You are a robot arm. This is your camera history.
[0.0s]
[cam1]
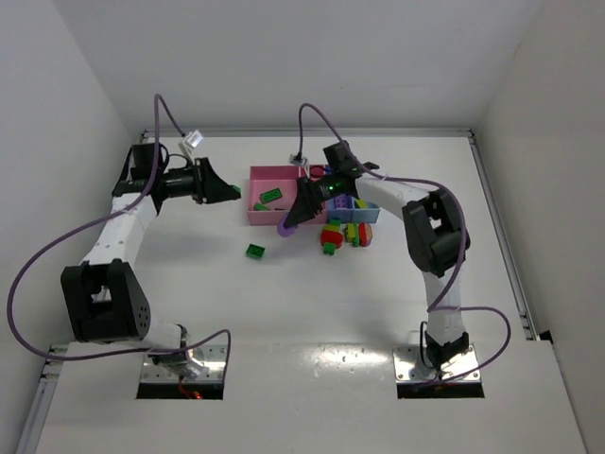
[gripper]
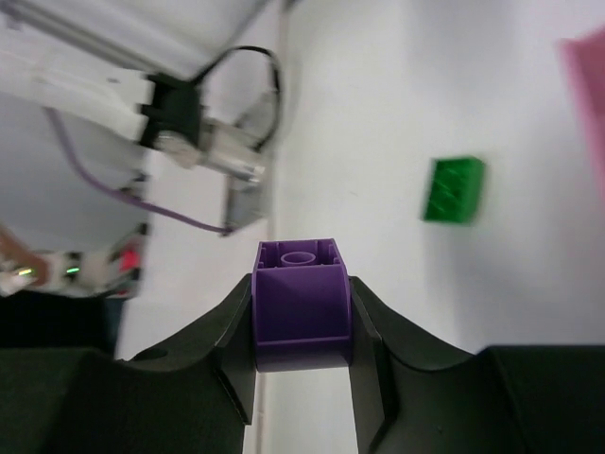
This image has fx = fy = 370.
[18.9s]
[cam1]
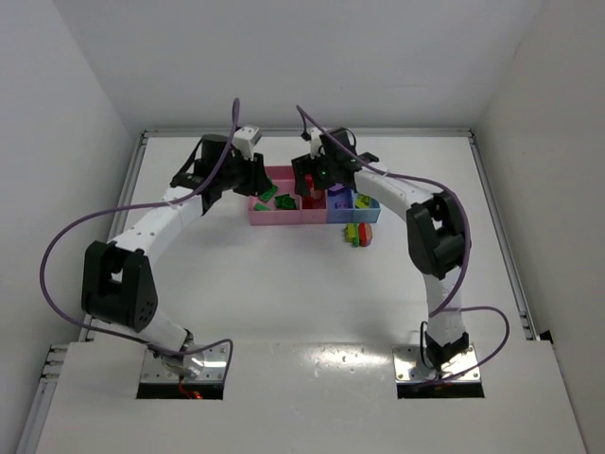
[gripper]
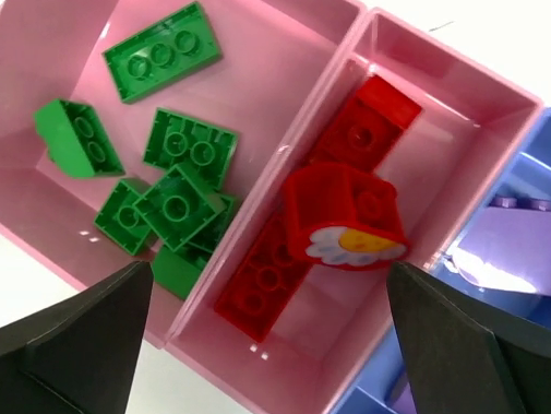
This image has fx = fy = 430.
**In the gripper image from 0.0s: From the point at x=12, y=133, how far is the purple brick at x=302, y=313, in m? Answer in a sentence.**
It comes to 1.461 meters.

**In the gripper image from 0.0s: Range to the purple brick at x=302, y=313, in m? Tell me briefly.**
0.118 meters from the camera.

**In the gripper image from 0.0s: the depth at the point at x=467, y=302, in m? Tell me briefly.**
0.248 meters, roughly.

